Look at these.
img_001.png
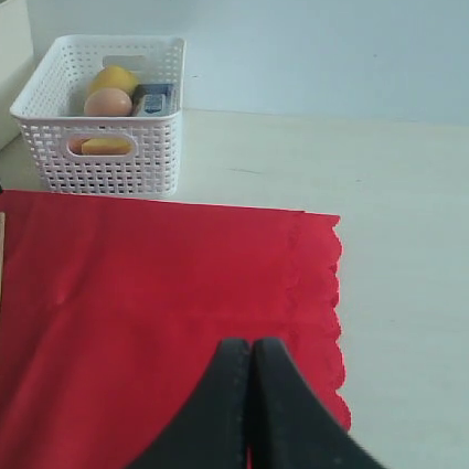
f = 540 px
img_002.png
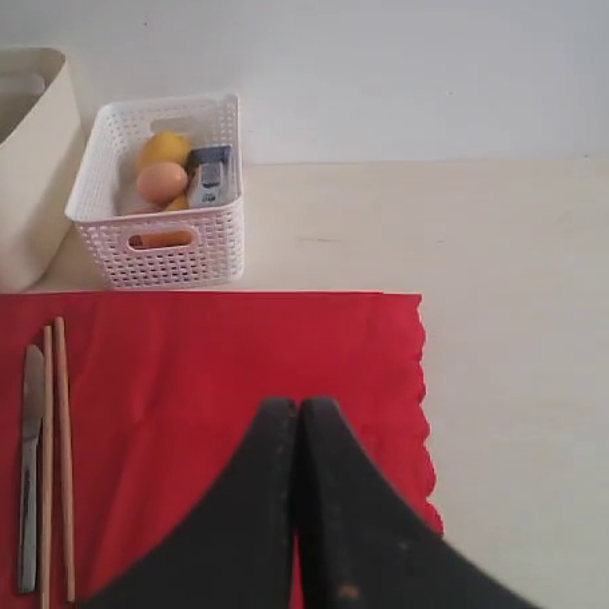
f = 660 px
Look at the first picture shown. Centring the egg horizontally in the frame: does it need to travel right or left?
right

